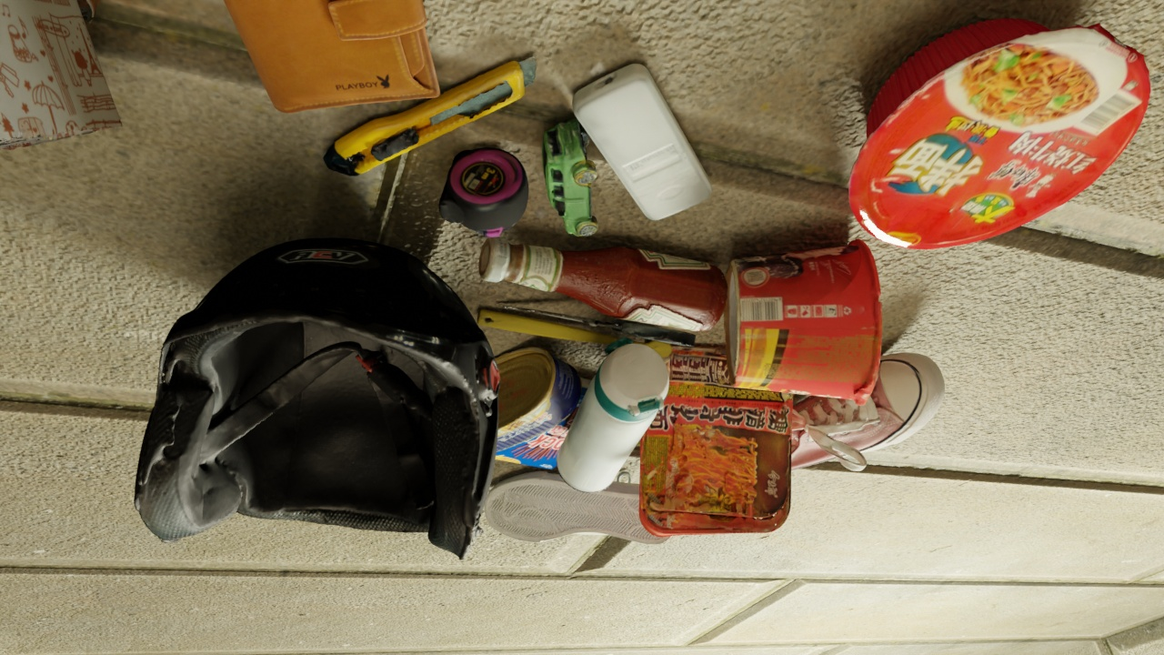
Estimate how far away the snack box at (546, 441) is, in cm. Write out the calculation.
Edge pixels: (497, 453), (580, 401)
Actual size parallel to the image plane ≈ 10.6 cm
Size in pixels = √((580 − 497)² + (453 − 401)²) = 98 px
Focal length ≈ 830 px
Depth = focal length × actual size / size in pixels = 830 × 10.6 / 98 = 89.8 cm
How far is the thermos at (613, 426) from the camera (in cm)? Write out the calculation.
Edge pixels: (651, 348), (575, 488)
Actual size parallel to the image plane ≈ 15.0 cm
Size in pixels = √((651 − 575)² + (488 − 348)²) = 159 px
Depth = focal length × actual size / size in pixels = 830 × 15.0 / 159 = 78.3 cm
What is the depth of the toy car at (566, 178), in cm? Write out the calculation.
Edge pixels: (561, 121), (580, 236)
Actual size parallel to the image plane ≈ 8.2 cm
Size in pixels = √((580 − 561)² + (236 − 121)²) = 117 px
Depth = focal length × actual size / size in pixels = 830 × 8.2 / 117 = 58.2 cm
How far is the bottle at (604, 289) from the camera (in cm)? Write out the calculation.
Edge pixels: (479, 255), (725, 305)
Actual size parallel to the image plane ≈ 20.2 cm
Size in pixels = √((725 − 479)² + (305 − 255)²) = 251 px
Depth = focal length × actual size / size in pixels = 830 × 20.2 / 251 = 66.8 cm
